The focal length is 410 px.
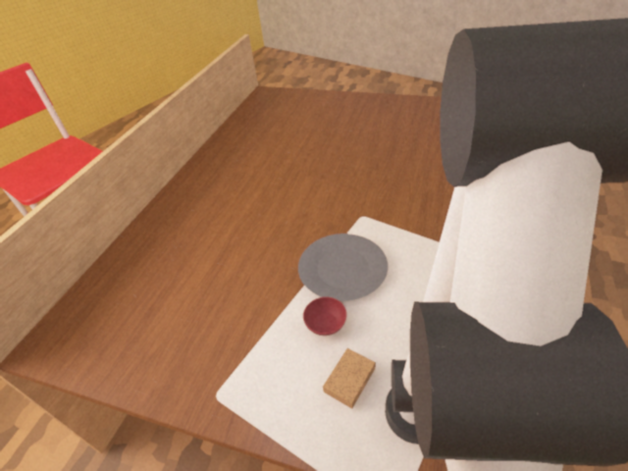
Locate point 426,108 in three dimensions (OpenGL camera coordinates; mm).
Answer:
(492, 556, -1774)

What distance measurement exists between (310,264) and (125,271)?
0.561 meters

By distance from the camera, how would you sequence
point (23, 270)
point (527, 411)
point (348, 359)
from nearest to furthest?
1. point (527, 411)
2. point (348, 359)
3. point (23, 270)

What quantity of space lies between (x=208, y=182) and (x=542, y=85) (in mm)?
1411

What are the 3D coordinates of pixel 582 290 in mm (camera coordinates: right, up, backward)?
(148, -31, -223)

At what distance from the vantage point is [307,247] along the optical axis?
1.195 m

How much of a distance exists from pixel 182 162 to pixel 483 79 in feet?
5.030

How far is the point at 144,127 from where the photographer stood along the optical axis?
1374 millimetres

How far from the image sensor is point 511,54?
208 mm

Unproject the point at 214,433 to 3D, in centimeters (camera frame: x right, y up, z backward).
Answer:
(-21.0, -41.6, -85.2)

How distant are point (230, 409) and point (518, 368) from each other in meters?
0.800

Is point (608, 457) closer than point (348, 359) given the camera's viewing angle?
Yes

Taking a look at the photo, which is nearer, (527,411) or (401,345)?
(527,411)

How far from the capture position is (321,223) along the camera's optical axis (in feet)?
4.250

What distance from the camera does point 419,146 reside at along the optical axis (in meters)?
1.562

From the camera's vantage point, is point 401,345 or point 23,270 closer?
point 401,345

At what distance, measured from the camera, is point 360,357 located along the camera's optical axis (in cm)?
91.3

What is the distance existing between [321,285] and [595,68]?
0.933 m

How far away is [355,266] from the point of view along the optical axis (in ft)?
3.752

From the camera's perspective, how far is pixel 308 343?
98.3cm

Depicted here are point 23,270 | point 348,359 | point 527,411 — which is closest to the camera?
point 527,411

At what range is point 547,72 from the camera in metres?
0.203

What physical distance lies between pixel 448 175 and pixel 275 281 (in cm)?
90.6
